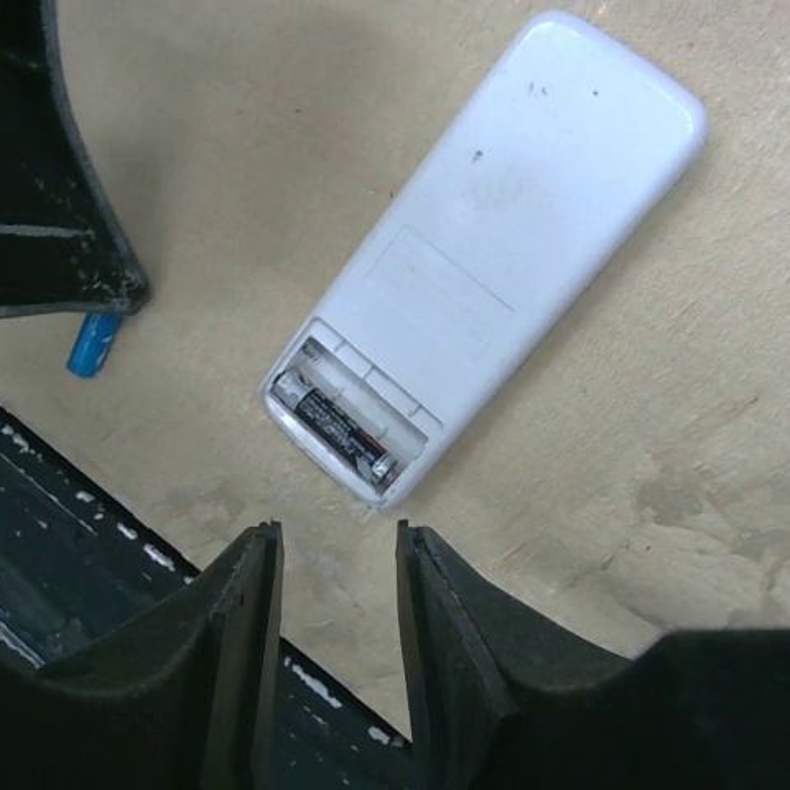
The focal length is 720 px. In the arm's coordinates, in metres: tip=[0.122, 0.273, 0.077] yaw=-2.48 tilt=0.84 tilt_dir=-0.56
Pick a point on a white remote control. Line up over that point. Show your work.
White remote control: at (494, 247)
Spot straight below the gripper: (409, 493)
Gap right in the image ~ 0.024 m
Gap up in the image ~ 0.065 m
Image right, in the arm's axes = (cos(yaw), sin(yaw)) = (cos(-2.48), sin(-2.48)) = (-0.789, -0.614)
Image up, in the arm's axes = (-sin(yaw), cos(yaw)) = (0.614, -0.789)
Move = gap right * image right + gap up * image up = 0.024 * (-0.789, -0.614) + 0.065 * (0.614, -0.789) = (0.021, -0.066) m
Target = tip + move = (0.122, 0.273) + (0.021, -0.066) = (0.143, 0.207) m
Distance to move = sqrt(0.021**2 + (-0.066)**2) = 0.069 m
Already lined up (within 0.02 m)? 0.069 >= 0.02, so no
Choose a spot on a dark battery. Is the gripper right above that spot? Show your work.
Dark battery: at (346, 432)
Spot straight below the gripper: (409, 493)
Gap right in the image ~ -0.018 m
Gap up in the image ~ 0.017 m
Image right, in the arm's axes = (cos(yaw), sin(yaw)) = (cos(-2.48), sin(-2.48)) = (-0.789, -0.614)
Image up, in the arm's axes = (-sin(yaw), cos(yaw)) = (0.614, -0.789)
Move = gap right * image right + gap up * image up = -0.018 * (-0.789, -0.614) + 0.017 * (0.614, -0.789) = (0.025, -0.002) m
Target = tip + move = (0.122, 0.273) + (0.025, -0.002) = (0.147, 0.271) m
Distance to move = sqrt(0.025**2 + (-0.002)**2) = 0.025 m
Lined up (within 0.02 m)? 0.025 >= 0.02, so no
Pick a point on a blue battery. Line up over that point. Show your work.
Blue battery: at (92, 343)
Spot straight below the gripper: (409, 493)
Gap right in the image ~ -0.111 m
Gap up in the image ~ 0.043 m
Image right, in the arm's axes = (cos(yaw), sin(yaw)) = (cos(-2.48), sin(-2.48)) = (-0.789, -0.614)
Image up, in the arm's axes = (-sin(yaw), cos(yaw)) = (0.614, -0.789)
Move = gap right * image right + gap up * image up = -0.111 * (-0.789, -0.614) + 0.043 * (0.614, -0.789) = (0.114, 0.034) m
Target = tip + move = (0.122, 0.273) + (0.114, 0.034) = (0.236, 0.307) m
Distance to move = sqrt(0.114**2 + 0.034**2) = 0.119 m
Already lined up (within 0.02 m)? 0.119 >= 0.02, so no
